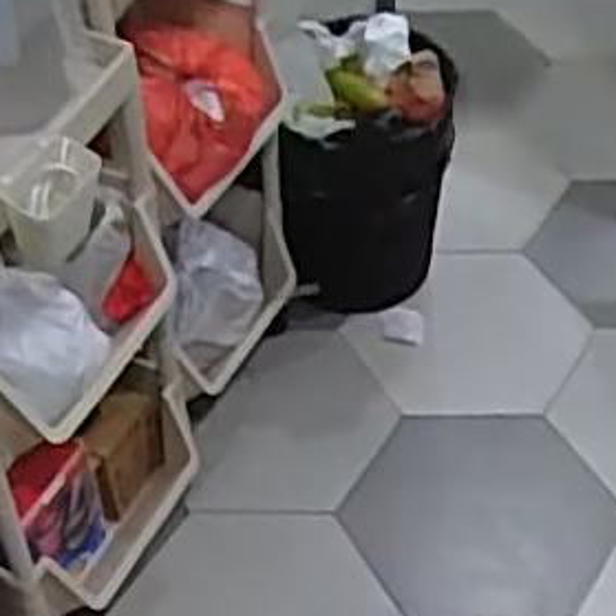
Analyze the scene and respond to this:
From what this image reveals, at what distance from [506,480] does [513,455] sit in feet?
0.169

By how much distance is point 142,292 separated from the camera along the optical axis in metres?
1.478

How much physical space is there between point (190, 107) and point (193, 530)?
22.87 inches

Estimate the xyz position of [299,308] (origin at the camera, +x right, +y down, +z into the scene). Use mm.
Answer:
(-13, 0, 1995)

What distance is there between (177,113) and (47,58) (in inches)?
13.54

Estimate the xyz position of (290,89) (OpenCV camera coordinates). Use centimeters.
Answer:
(-2.6, -31.8, 194.6)

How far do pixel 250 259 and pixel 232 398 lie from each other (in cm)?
19.9

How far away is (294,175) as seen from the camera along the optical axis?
1.868m

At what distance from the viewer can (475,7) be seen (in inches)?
107.27

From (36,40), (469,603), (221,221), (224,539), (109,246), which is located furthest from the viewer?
(221,221)

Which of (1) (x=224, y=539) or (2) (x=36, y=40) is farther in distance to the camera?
(1) (x=224, y=539)

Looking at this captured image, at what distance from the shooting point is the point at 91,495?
160.3cm

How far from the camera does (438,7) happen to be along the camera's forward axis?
2.804 meters

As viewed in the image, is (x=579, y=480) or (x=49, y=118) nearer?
(x=49, y=118)

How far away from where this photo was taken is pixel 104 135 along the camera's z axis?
1.490 m

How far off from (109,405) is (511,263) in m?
0.761

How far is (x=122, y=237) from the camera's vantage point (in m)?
1.457

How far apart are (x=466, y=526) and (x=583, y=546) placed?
0.485 feet

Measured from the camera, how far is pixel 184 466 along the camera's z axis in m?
1.682

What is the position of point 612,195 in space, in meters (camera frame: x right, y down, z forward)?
(0.510, -0.188, 2.240)

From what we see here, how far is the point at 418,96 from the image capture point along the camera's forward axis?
1872mm

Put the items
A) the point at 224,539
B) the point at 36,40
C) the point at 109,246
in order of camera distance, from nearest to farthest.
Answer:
1. the point at 36,40
2. the point at 109,246
3. the point at 224,539

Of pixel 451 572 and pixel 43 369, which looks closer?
pixel 43 369
